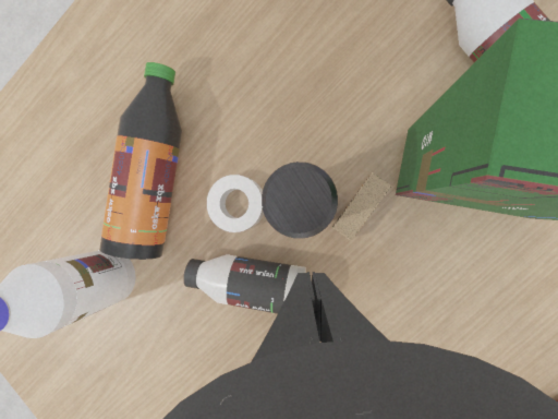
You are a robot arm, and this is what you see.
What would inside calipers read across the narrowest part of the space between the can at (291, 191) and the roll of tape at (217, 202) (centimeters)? 2.3
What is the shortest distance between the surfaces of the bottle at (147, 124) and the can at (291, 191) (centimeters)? 11.9
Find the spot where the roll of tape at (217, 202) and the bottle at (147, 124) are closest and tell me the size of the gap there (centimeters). 3.9
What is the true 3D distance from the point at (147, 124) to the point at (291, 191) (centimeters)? 18.0
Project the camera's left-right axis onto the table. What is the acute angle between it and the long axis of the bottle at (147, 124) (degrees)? 80
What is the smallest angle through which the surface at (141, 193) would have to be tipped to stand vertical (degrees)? 59
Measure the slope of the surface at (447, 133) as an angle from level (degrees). 90
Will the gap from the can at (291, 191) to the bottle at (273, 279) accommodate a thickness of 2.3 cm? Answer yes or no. Yes.
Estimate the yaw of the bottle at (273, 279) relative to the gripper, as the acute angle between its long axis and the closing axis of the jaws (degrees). 8
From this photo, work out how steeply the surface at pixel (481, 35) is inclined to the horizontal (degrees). 56
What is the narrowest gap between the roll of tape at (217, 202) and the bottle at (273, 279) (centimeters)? 2.4
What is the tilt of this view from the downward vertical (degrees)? 9
